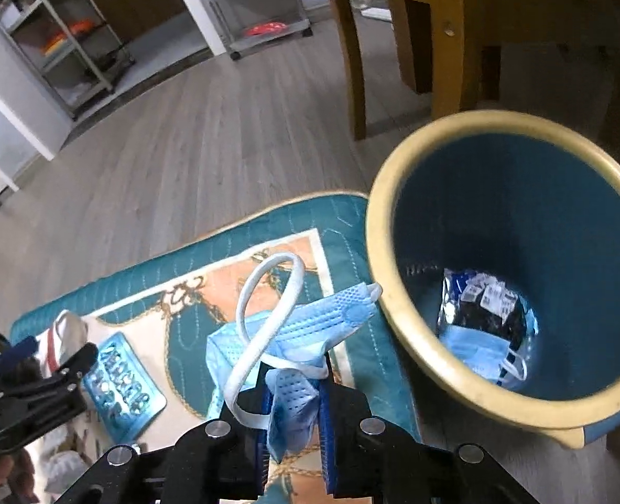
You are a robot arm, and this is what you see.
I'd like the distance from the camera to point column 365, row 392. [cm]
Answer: around 18.1 centimeters
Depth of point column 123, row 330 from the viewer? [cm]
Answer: around 26.2 centimeters
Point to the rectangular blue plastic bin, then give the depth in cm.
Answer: The camera can't see the rectangular blue plastic bin from here.
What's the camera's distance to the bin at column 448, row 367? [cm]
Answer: around 15.2 centimeters
